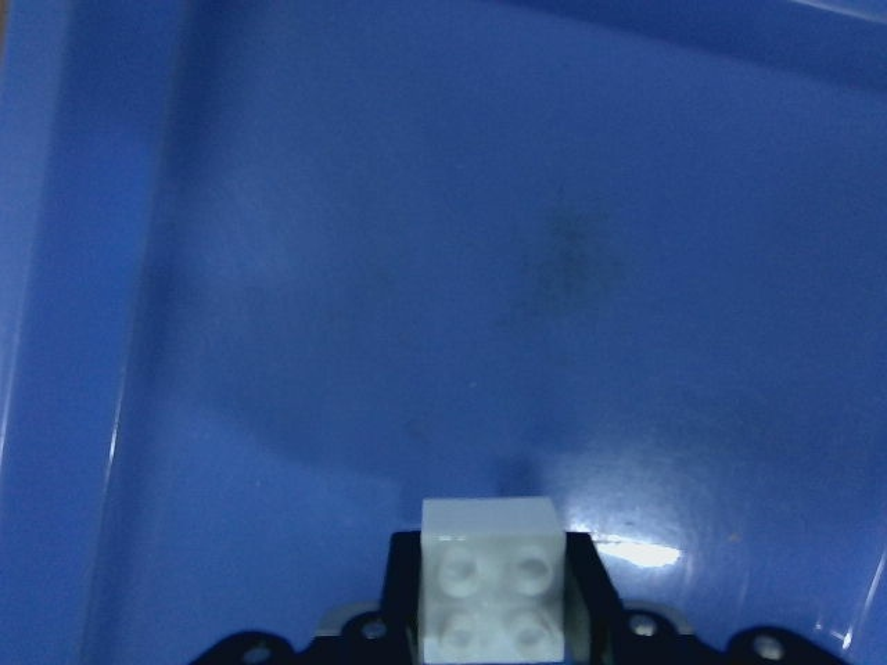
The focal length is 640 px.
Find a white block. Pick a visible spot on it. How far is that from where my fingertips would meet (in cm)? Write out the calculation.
Where the fingertips would meet: at (497, 565), depth ~ 16.0 cm
White block: at (491, 606), depth ~ 14.0 cm
Forward = object depth - fingertip depth = 14.0 - 16.0 = -2.0 cm
Right of the fingertips ~ -0.3 cm
Down from the fingertips ~ 0.2 cm
Straight-line distance = sqrt(forward**2 + right**2 + down**2) = sqrt((-2.0)**2 + (-0.3)**2 + 0.2**2) = 2.0 cm
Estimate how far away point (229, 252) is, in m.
0.175
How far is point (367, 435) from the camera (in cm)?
18.1
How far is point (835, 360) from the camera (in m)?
0.177
